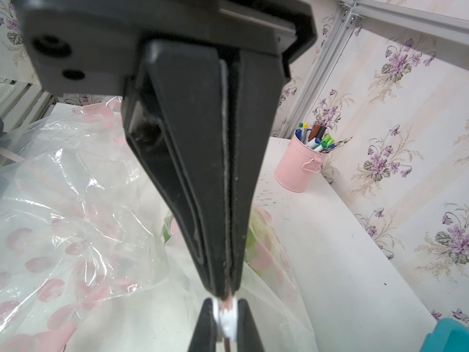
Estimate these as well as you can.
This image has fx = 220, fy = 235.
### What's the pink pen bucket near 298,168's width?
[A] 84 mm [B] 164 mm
A

